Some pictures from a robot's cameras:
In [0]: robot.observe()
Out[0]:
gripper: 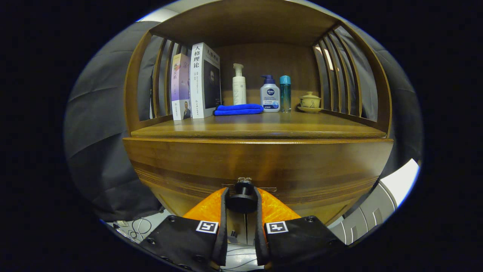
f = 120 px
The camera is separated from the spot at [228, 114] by 32 centimetres.
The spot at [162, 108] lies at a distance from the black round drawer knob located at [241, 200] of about 36 centimetres.
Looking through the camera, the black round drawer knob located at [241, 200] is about 12 centimetres away.
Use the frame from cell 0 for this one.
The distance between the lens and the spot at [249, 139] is 16 centimetres.
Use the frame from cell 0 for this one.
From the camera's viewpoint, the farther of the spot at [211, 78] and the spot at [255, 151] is the spot at [211, 78].
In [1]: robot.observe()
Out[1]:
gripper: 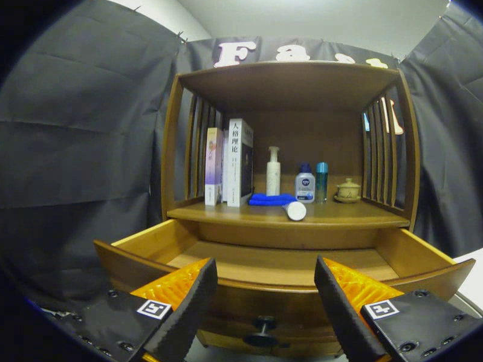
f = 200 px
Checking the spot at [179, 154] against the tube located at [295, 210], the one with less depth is the tube located at [295, 210].
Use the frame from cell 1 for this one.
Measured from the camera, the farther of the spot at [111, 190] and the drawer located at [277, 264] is the spot at [111, 190].
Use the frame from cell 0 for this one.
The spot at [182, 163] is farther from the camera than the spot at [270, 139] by 2 centimetres.
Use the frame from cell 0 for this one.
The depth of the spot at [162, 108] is 30 centimetres.
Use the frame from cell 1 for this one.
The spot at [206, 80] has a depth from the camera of 45 centimetres.
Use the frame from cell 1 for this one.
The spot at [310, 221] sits 36 centimetres from the camera.
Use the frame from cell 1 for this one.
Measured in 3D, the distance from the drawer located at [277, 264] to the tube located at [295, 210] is 15 centimetres.
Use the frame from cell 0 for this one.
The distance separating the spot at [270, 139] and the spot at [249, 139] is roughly 3 centimetres.
